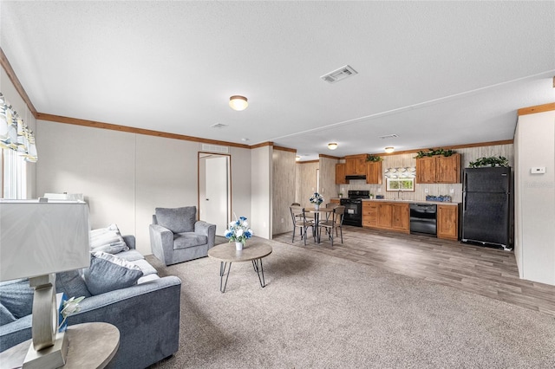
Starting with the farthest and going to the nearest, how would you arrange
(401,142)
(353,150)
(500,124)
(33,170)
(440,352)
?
1. (353,150)
2. (401,142)
3. (500,124)
4. (33,170)
5. (440,352)

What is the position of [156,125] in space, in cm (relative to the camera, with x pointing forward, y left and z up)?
(419, 227, 111)

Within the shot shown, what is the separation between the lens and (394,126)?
4.29 m

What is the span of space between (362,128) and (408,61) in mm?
2428

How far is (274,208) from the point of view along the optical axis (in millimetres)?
6297

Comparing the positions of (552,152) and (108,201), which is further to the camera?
(108,201)

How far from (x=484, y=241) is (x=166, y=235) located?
672cm

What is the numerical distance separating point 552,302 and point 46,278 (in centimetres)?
466

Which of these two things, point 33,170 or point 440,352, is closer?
point 440,352

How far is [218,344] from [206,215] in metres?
4.31

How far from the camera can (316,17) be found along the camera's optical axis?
1525 mm

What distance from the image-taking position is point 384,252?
4.68m

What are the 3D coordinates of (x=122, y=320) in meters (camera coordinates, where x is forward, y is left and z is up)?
(1.55, 1.07, -0.94)

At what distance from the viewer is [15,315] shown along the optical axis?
1322mm

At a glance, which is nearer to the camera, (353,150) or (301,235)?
(301,235)

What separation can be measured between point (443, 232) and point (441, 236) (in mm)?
105

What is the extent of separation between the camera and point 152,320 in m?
1.68

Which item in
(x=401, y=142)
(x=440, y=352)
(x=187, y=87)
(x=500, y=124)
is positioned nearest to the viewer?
(x=440, y=352)

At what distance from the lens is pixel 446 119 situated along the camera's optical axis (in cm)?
376

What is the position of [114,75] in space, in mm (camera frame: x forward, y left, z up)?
(2305, 1687, 1123)

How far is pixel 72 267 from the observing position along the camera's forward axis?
91cm

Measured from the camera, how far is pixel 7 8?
1424mm

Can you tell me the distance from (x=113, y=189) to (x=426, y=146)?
300 inches
